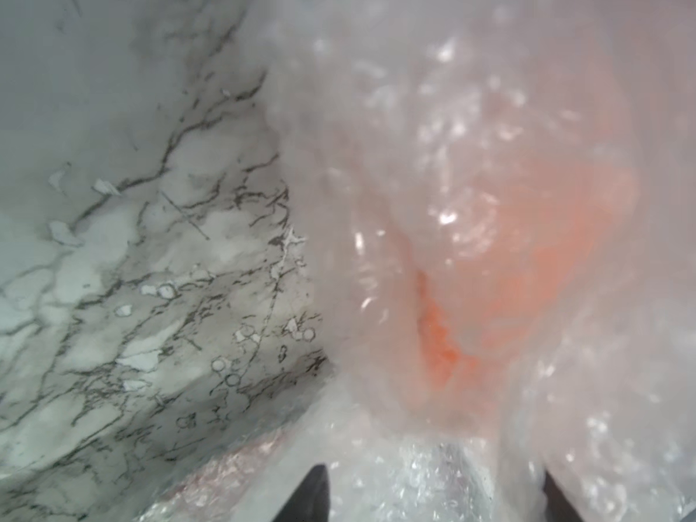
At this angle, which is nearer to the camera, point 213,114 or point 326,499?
point 326,499

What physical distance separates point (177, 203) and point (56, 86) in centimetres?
4.2

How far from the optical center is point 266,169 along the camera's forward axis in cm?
14.7

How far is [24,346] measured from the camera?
14.9cm

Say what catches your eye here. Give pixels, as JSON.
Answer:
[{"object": "orange plate", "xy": [545, 221]}]

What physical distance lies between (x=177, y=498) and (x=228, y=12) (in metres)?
0.16

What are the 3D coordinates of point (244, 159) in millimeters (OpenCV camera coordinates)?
(-34, -33, 145)

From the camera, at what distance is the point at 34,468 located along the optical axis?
16.0cm

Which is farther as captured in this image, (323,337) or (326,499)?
(323,337)

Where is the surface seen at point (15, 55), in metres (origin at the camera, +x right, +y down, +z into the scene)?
(-0.090, -0.054, 0.128)

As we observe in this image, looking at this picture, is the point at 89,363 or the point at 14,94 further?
the point at 89,363

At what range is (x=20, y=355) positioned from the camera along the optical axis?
15.0cm

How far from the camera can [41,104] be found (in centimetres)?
13.2

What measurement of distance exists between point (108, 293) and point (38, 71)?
0.06m

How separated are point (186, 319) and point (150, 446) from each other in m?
0.05

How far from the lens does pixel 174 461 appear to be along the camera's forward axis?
169 mm

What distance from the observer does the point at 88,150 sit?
13.7cm

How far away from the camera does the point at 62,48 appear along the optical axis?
13.0cm
